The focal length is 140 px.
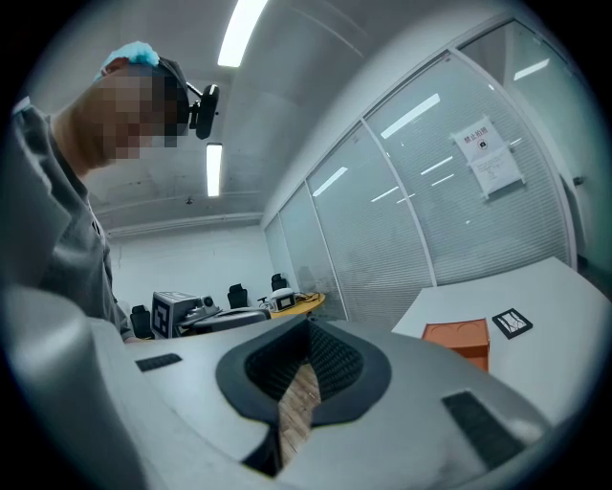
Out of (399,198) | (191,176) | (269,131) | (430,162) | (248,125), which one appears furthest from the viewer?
(191,176)

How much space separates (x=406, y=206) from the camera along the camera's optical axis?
1.003 meters

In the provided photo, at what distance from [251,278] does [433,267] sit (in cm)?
345.4

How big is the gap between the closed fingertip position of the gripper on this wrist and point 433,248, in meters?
1.235

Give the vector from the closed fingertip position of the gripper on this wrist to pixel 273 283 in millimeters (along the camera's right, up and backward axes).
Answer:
(-765, -891, -3068)

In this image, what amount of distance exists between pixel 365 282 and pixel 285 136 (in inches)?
99.65

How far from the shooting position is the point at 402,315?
1.127 meters

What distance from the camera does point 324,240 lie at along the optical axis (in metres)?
1.863

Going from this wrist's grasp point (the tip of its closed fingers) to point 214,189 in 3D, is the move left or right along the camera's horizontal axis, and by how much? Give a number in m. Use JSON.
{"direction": "left", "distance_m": 1.575}

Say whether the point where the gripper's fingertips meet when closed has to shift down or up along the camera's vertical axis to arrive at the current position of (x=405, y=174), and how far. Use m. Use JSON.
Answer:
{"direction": "up", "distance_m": 0.592}

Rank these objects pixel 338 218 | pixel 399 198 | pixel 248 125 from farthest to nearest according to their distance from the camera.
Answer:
pixel 248 125 > pixel 338 218 > pixel 399 198

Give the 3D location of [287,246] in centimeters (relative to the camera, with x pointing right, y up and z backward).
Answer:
(-37.7, -7.9, -276.1)

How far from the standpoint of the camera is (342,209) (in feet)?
5.084

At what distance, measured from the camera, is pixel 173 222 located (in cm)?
240.6

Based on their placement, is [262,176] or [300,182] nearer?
[300,182]

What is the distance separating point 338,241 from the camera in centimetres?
168.4

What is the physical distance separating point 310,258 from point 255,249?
76.18 inches

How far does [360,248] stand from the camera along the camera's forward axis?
144.6 centimetres

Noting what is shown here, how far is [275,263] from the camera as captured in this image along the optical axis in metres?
3.384

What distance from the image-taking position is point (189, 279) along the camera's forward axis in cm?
274.1

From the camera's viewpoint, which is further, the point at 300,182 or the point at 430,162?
the point at 300,182

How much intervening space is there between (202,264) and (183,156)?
235.4 cm

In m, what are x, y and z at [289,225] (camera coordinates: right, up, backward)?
(-0.319, 0.307, -2.582)

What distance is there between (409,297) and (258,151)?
323.4 cm

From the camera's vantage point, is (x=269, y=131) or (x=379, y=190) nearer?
(x=379, y=190)

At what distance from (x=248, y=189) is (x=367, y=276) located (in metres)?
3.297

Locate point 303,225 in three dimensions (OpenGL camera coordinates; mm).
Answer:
(-51, 262, -2208)
